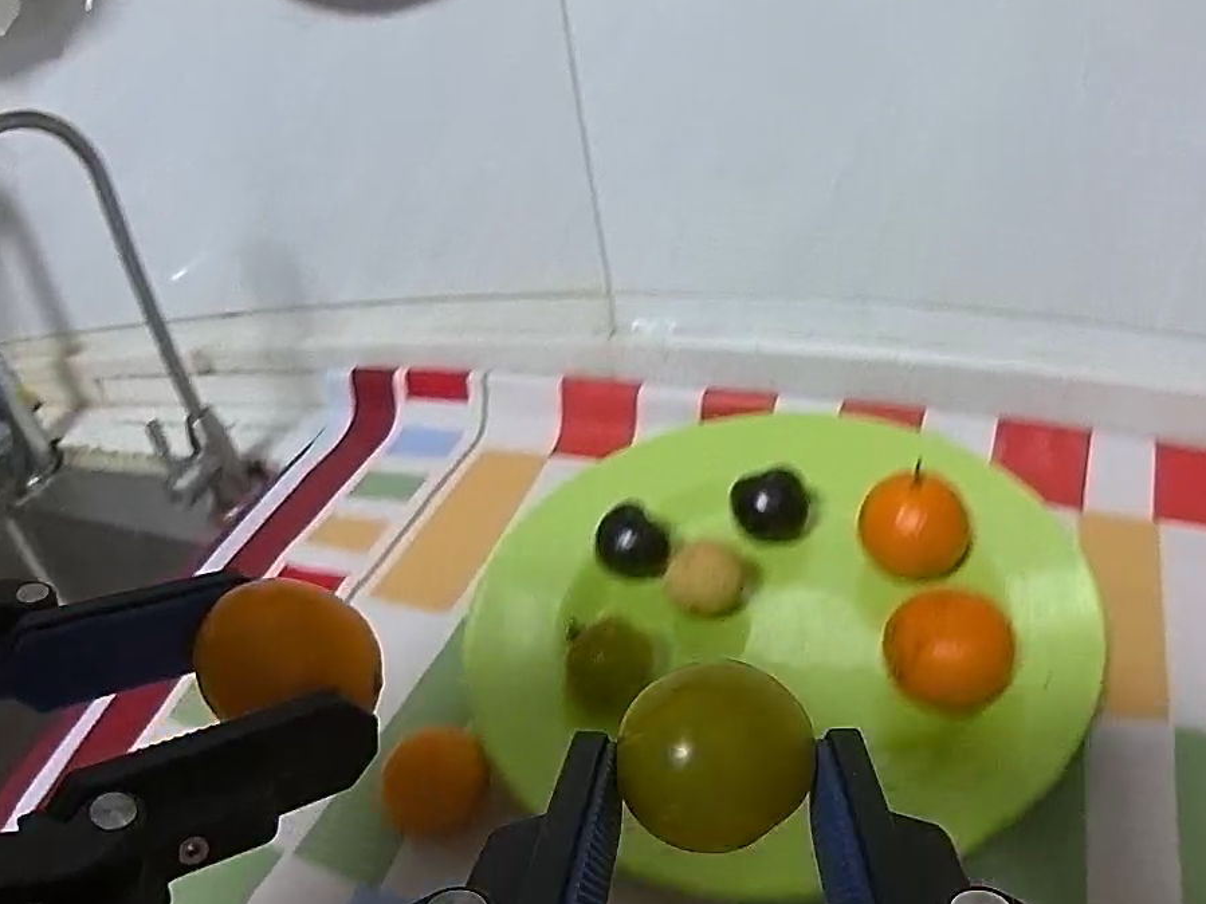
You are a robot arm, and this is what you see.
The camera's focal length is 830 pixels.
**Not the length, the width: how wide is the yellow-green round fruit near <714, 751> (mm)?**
Around 29mm.

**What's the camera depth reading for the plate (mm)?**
Around 294mm.

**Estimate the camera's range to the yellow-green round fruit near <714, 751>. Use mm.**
Around 112mm.

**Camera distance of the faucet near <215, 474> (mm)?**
Around 399mm.

